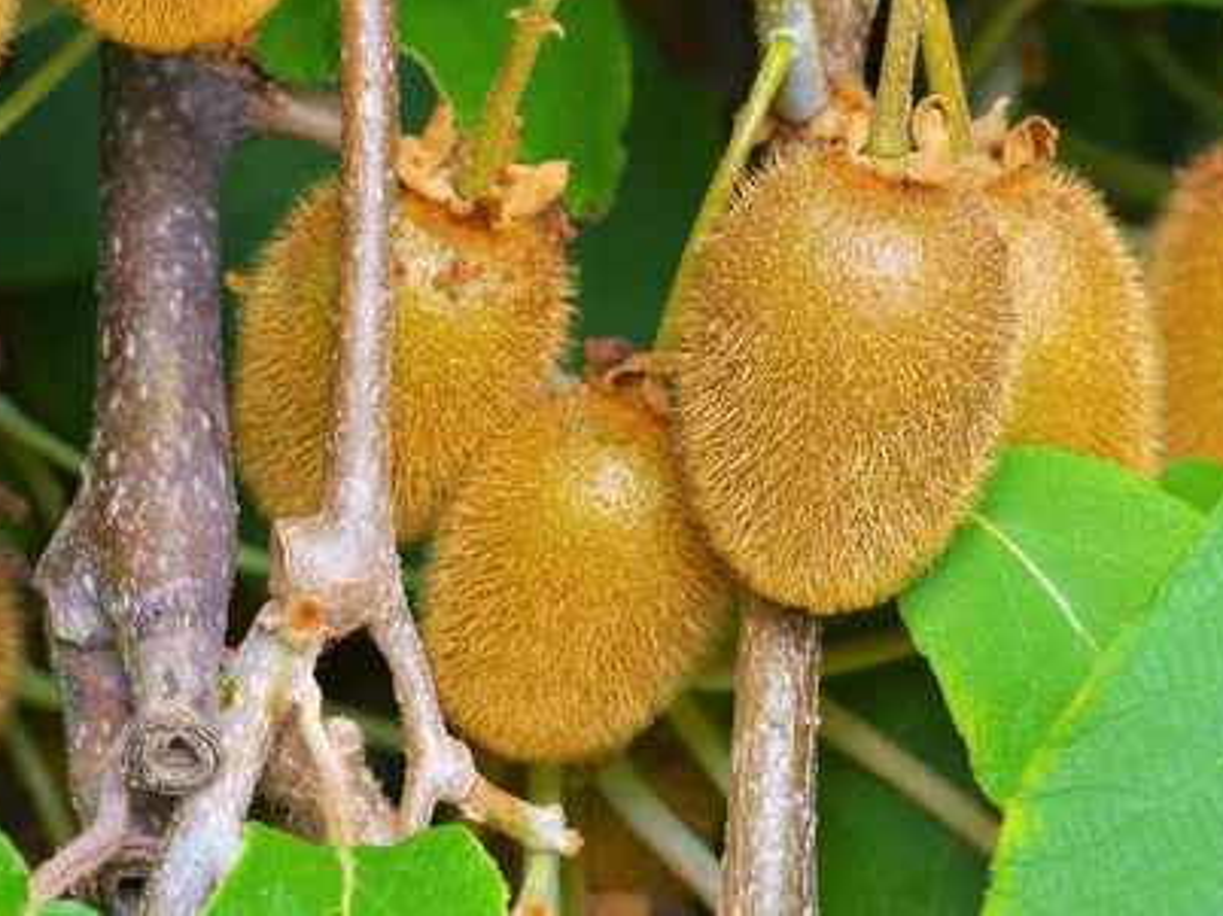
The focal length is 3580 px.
Whats the length of the green stem at [725, 187]
Give it in millimetres. A rough figure will do. Just the number.
=> 48
For my lab report, what is the width of the green stem at [725, 187]? Give it in millimetres. A rough figure will do. Just the number.
=> 4
Give me the range from the camera to the fuzzy brown kiwi at [844, 375]. Give it in millimetres. A rough figure will do. Just the number.
=> 478
The fuzzy brown kiwi at [844, 375]: how wide? Give it in millimetres. A rough figure will do. Just the number.
=> 44
